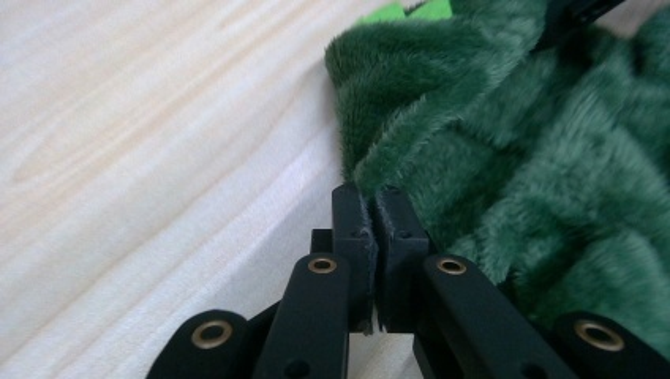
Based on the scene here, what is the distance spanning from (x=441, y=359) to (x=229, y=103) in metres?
0.120

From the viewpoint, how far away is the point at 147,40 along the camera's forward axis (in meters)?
0.152

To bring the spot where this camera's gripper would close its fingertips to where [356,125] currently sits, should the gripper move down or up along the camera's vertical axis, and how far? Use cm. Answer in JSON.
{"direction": "up", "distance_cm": 2.6}

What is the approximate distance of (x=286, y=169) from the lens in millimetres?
130

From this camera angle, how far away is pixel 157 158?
0.422ft

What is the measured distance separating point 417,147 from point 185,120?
0.096 meters

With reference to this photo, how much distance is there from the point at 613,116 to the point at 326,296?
106 mm

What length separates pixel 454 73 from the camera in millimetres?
92

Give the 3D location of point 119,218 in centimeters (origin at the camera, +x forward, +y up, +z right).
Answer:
(11.8, -1.0, -7.5)

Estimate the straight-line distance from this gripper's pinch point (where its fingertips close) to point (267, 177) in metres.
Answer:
0.039

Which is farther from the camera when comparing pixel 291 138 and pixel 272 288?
pixel 291 138

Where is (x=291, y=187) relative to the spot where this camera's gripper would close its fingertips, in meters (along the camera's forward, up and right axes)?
(0.013, 0.008, -0.026)

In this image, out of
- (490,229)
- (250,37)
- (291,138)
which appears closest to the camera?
(490,229)

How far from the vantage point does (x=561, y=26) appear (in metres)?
0.118

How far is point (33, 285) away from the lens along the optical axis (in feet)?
0.355

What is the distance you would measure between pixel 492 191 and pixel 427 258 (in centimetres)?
3.7

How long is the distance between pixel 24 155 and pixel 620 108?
205 mm

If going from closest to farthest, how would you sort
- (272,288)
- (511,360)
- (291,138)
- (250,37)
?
(511,360)
(272,288)
(291,138)
(250,37)

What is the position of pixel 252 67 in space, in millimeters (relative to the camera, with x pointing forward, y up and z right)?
(149, 53, -36)

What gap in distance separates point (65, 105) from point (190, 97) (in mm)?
49

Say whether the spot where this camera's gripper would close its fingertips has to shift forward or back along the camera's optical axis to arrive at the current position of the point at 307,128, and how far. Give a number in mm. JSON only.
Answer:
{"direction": "forward", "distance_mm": 24}

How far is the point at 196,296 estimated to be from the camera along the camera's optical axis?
4.32 inches

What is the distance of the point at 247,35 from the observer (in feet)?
0.513

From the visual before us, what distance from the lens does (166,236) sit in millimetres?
117

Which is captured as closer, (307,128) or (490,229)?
(490,229)

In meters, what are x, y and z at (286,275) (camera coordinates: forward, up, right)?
(0.114, -0.028, -0.016)

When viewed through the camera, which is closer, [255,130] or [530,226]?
[530,226]
